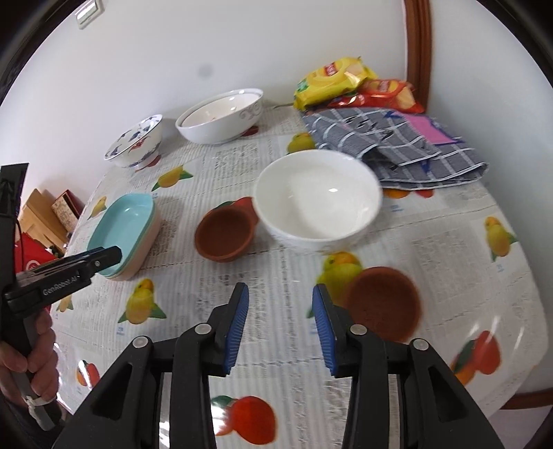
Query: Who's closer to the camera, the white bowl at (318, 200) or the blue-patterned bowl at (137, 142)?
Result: the white bowl
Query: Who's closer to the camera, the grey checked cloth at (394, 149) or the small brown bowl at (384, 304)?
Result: the small brown bowl
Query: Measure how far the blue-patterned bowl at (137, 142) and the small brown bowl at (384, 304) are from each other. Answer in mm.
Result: 501 millimetres
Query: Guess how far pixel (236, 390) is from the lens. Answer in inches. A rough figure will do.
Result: 6 inches
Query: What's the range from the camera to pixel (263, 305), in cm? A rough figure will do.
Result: 20 centimetres
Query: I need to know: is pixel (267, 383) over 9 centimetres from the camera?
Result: yes
